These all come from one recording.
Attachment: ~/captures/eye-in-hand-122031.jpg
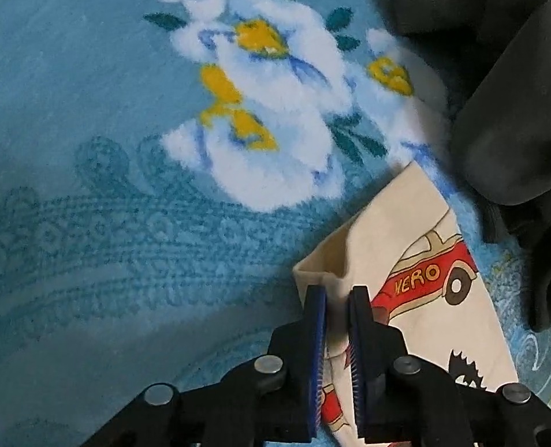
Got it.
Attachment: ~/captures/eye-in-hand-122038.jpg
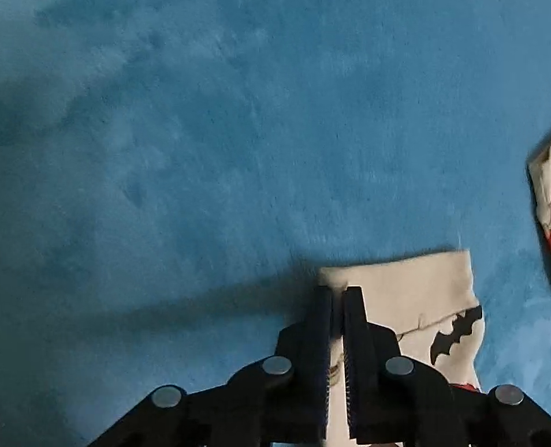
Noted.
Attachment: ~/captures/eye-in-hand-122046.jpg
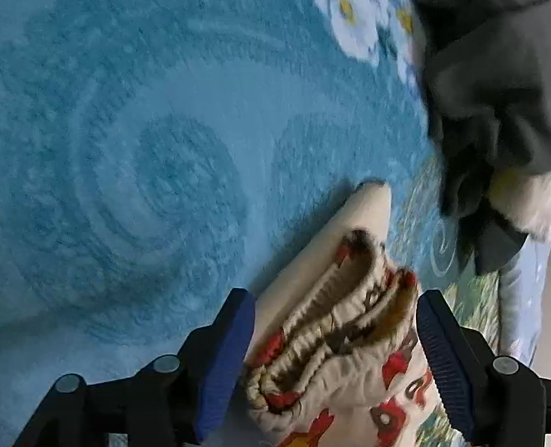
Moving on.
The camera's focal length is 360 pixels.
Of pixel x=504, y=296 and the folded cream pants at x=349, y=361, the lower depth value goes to the folded cream pants at x=349, y=361.
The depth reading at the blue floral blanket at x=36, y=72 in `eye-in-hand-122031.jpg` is 5 inches.
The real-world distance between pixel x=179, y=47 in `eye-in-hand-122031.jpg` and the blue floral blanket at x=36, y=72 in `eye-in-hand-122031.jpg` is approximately 3 inches.
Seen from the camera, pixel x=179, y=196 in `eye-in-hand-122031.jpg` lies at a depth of 6 inches.
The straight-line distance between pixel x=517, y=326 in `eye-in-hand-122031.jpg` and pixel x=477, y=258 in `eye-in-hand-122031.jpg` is 3 inches.
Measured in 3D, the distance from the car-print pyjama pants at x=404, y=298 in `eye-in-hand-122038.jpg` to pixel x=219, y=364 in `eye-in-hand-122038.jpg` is 4 inches.
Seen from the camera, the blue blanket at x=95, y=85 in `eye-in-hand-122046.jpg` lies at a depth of 5 inches.
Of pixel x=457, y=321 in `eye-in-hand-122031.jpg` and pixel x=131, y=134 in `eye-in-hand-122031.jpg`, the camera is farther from pixel x=457, y=321 in `eye-in-hand-122031.jpg`.
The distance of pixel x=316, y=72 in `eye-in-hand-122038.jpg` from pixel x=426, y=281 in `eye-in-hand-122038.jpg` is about 5 inches.
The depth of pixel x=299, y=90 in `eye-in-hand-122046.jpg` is 8 inches.
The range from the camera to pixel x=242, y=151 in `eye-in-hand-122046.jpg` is 7 inches.
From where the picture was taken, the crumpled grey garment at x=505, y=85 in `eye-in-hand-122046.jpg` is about 10 inches away.
